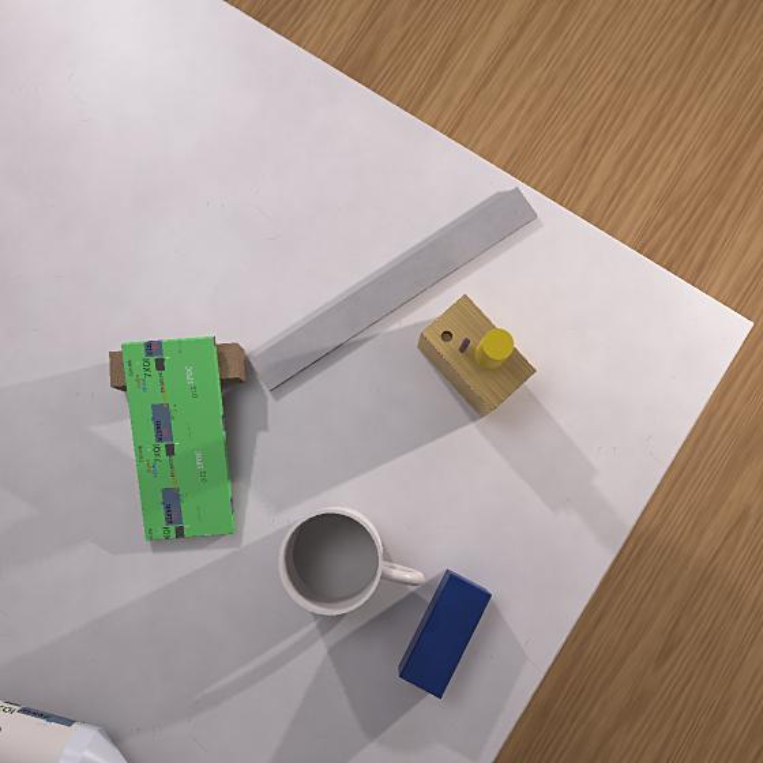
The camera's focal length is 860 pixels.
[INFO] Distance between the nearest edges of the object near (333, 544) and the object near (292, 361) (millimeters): 115 millimetres
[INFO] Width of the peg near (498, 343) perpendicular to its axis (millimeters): 24 millimetres
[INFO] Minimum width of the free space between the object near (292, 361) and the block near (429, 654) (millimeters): 219 millimetres
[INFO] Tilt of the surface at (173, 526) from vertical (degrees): 73 degrees
